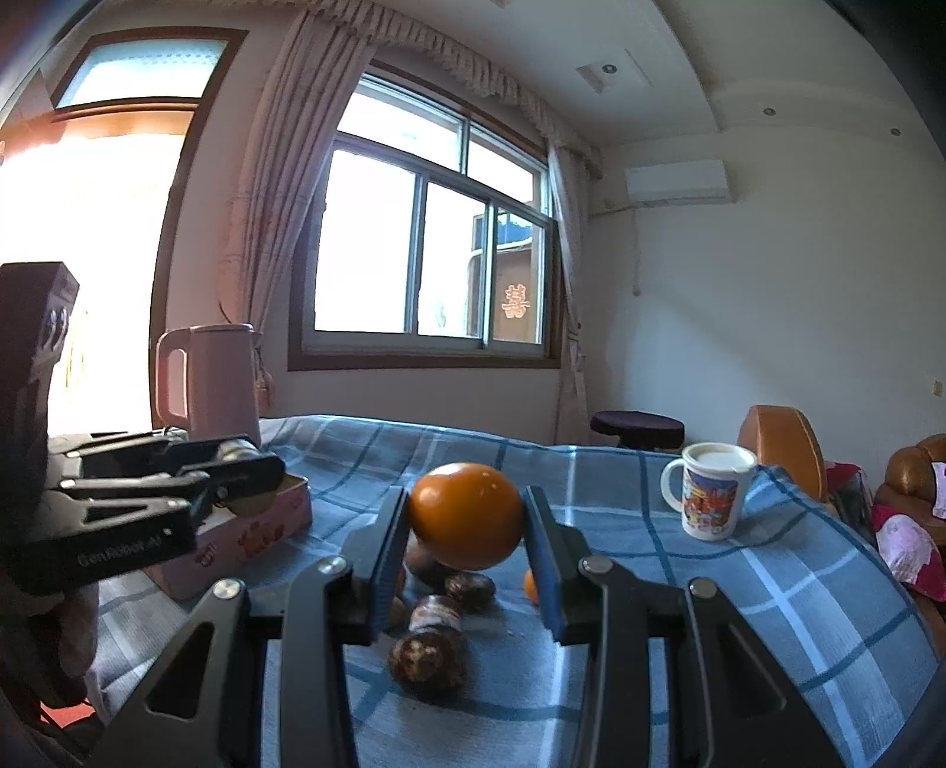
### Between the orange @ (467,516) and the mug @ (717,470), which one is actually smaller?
the orange

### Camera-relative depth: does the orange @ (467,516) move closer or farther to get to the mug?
farther

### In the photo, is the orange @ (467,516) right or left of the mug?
left

